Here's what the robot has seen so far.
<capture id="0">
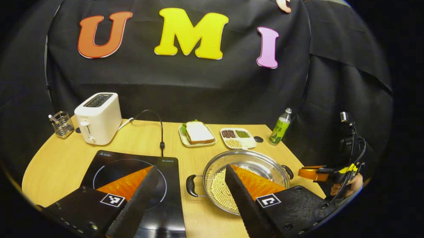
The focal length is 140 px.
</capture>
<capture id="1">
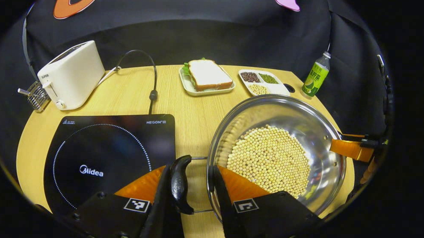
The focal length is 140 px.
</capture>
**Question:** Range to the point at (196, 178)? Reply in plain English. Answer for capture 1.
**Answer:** Roughly 21.2 cm from the viewpoint.

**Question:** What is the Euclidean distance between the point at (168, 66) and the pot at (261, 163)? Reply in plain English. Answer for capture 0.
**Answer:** I get 65.6 cm.

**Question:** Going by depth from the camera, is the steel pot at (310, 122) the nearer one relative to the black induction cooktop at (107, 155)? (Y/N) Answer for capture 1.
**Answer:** N

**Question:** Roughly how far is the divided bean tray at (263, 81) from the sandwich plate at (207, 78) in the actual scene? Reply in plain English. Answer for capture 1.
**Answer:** ~20.3 cm

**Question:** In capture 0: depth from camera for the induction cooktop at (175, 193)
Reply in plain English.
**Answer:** 28.8 cm.

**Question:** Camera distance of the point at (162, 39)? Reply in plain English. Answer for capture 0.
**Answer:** About 54.2 cm.

